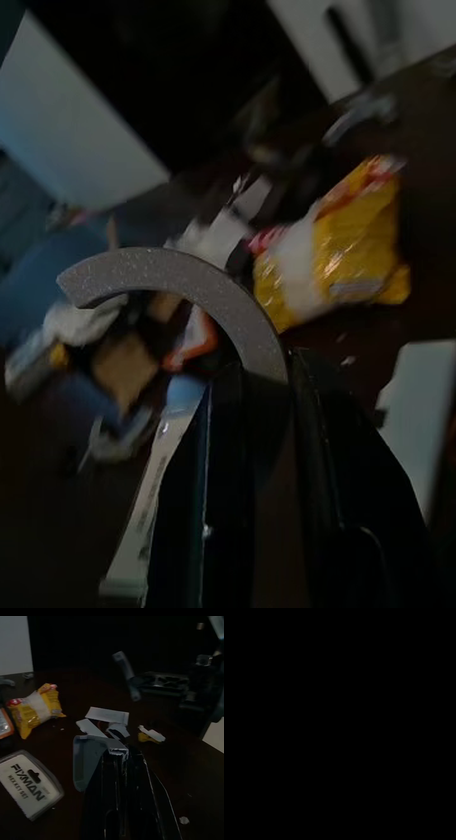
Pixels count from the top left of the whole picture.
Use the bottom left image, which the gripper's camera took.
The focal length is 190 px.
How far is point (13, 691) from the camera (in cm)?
47.6
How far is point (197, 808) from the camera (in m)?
0.24
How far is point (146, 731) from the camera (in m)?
0.37
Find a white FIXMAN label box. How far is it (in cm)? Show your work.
Pixel: (27, 784)
Edge pixels: (10, 794), (44, 766)
Apparent span = √((44 − 10)² + (794 − 766)²) = 44 px
Real span ≈ 5.7 cm
Depth = focal length × real span / apparent span = 190 × 5.7 / 44 = 24.6 cm
